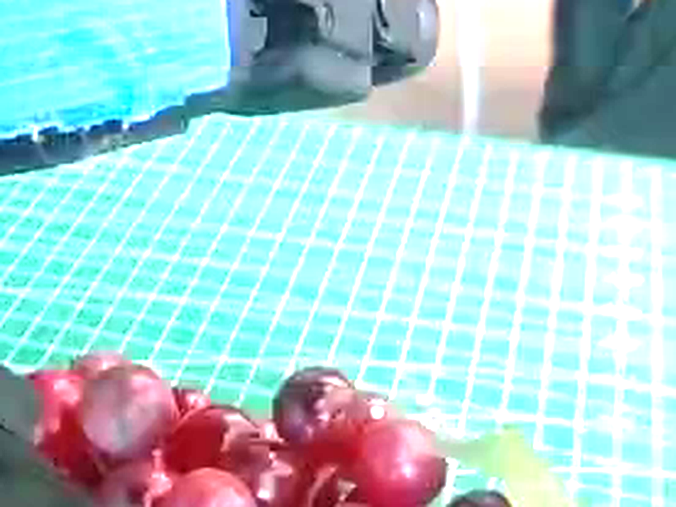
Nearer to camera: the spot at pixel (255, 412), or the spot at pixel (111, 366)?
the spot at pixel (111, 366)
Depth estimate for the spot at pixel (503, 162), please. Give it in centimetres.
36.2 centimeters
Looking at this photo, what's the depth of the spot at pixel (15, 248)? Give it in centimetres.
31.0 centimeters
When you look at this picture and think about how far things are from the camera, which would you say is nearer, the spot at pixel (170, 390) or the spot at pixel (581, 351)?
the spot at pixel (170, 390)
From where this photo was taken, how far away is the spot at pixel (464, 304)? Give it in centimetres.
29.7 centimeters
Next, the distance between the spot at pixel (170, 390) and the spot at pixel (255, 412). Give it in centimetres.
7.1 centimeters
